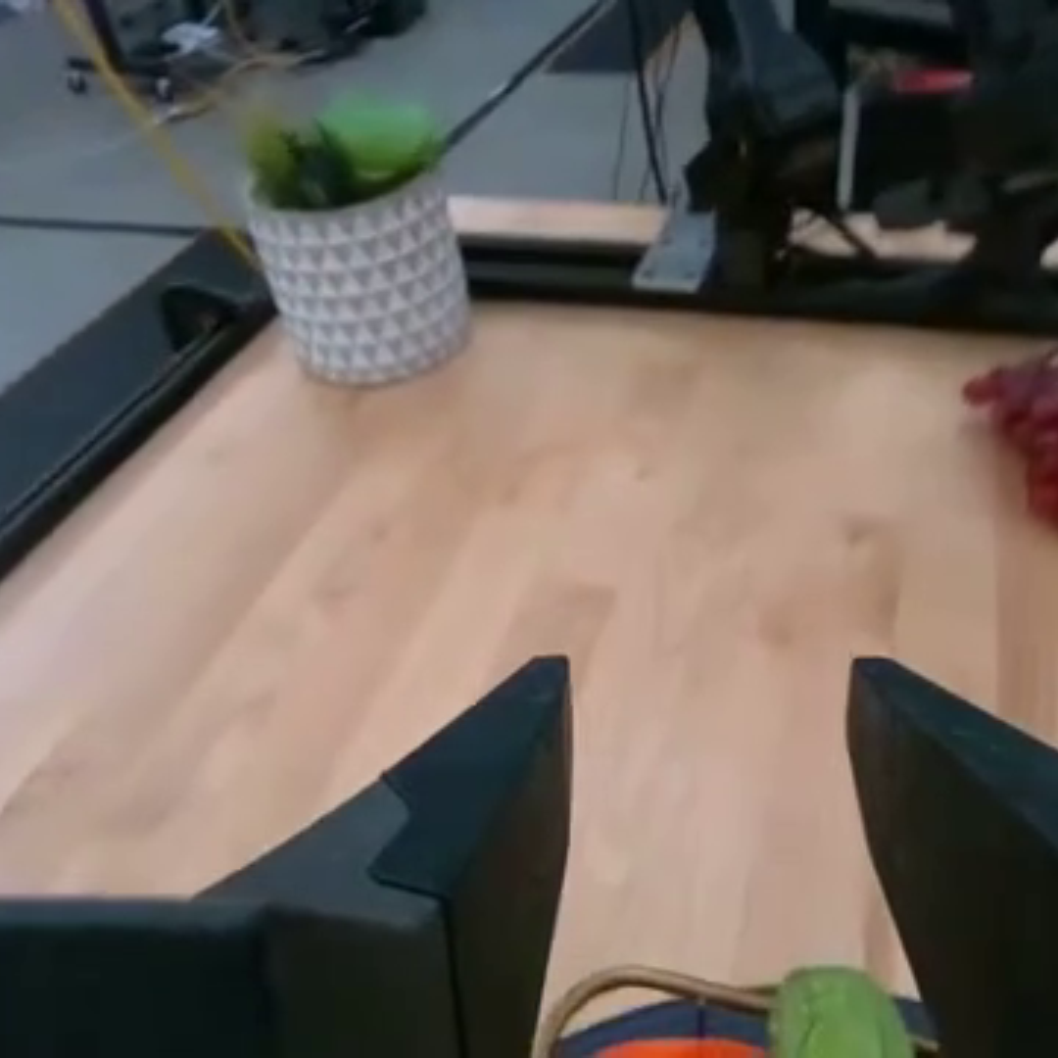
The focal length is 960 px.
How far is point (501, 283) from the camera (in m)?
0.732
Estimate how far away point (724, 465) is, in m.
0.569
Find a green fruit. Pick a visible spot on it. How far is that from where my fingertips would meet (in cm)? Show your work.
Where the fingertips would meet: at (712, 704), depth ≈ 11.0 cm
Green fruit: at (824, 994), depth ≈ 18.8 cm
Forward = object depth - fingertip depth = 18.8 - 11.0 = 7.8 cm
Right of the fingertips ≈ 3.0 cm
Down from the fingertips ≈ 7.2 cm
Total distance = √(forward² + right² + down²) = √(7.8² + 3.0² + 7.2²) = 11.0 cm
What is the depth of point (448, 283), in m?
0.657
